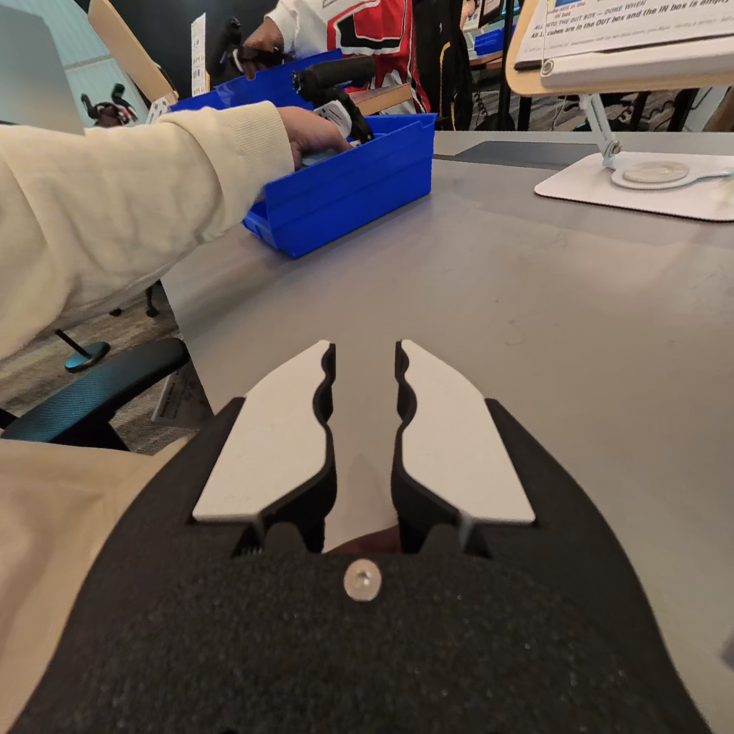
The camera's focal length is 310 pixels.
**From the viewpoint of this shot, is pixel (96, 407) under 900 mm away?**
yes

**Looking at this photo, what's the depth of pixel (98, 241)? Reply in plain English.**
291 mm.

**Estimate depth: pixel (257, 470). Reply in plain English.**
About 71 mm from the camera.

**Assess if pixel (78, 23) is at a larger distance from the camera than pixel (381, 449).**
yes

**How distant is pixel (96, 407) from pixel (0, 500)? Reply in plain English.**
About 150 mm, straight-line.

**Tell me the distance from the viewpoint to pixel (351, 313). Reply in plain English.**
326 mm.

**What's the distance to pixel (0, 500) from the camera position? Reply in plain English.**
Maybe 226 mm.

